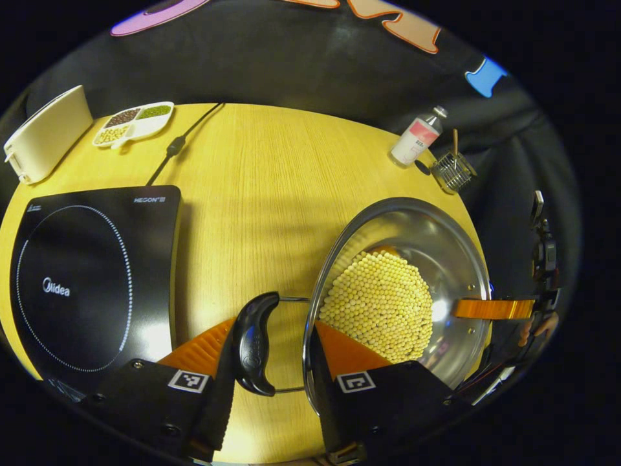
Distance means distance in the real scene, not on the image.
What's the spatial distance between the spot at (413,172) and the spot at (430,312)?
33.5 cm
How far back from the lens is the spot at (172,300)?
12.9 cm
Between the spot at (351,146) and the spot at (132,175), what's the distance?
38.1 cm
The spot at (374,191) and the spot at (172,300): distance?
32.0 cm
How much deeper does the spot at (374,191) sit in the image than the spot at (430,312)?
9.3 cm
